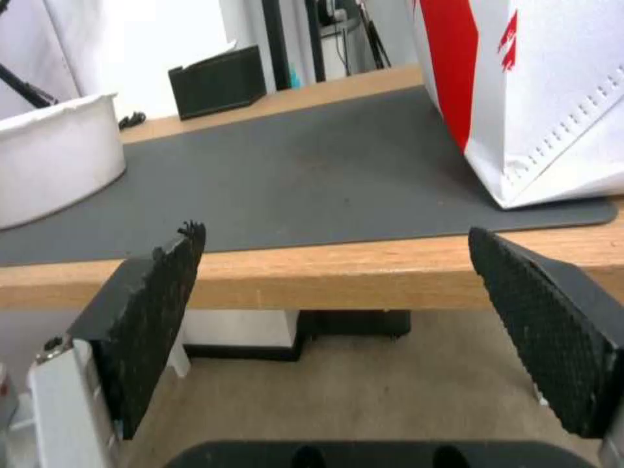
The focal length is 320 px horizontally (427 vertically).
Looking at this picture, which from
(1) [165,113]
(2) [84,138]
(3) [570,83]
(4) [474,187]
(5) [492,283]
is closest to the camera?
(5) [492,283]

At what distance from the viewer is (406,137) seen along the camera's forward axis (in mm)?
386

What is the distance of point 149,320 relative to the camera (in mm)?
87

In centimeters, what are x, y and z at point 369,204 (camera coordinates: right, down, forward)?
(5.2, -2.0, 28.7)

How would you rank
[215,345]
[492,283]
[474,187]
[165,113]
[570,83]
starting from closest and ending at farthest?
[492,283] < [570,83] < [474,187] < [165,113] < [215,345]

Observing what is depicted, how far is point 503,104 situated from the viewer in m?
0.21

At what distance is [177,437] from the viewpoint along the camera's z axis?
1.09 meters

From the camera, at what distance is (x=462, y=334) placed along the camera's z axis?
1149mm

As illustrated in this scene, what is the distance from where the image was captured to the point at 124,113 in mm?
1005

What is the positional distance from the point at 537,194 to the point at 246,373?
1.17m

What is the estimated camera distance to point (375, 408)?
3.328 ft

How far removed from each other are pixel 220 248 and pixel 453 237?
0.19 meters

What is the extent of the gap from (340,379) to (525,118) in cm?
101.3

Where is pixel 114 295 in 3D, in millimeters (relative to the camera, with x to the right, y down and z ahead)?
(-52, 12, 83)

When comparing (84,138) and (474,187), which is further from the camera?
(84,138)

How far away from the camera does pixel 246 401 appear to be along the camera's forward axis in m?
1.14

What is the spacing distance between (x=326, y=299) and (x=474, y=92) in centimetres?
15.7

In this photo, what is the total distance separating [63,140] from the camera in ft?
1.33

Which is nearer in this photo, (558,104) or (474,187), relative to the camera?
(558,104)

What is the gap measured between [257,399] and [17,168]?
0.92 metres

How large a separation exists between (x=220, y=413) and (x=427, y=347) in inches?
30.05

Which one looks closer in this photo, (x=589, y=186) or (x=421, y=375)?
(x=589, y=186)

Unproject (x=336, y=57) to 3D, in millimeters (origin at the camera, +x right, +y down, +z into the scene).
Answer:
(146, -803, 1921)
